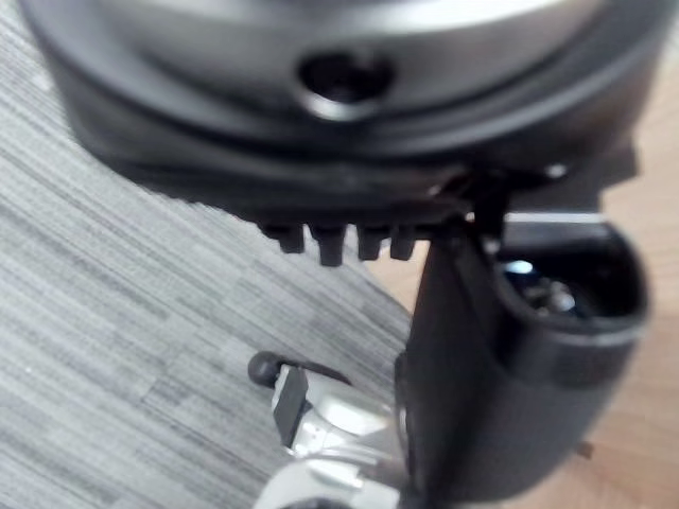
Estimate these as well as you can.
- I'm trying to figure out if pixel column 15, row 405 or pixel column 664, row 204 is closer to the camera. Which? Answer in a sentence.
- That would be pixel column 664, row 204.
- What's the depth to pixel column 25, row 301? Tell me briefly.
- Maybe 0.488m.
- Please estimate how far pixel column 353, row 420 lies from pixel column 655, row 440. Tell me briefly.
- About 0.414m apart.
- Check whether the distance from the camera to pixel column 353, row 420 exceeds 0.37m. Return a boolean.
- False
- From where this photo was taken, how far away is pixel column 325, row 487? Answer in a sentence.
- The depth is 0.191m.
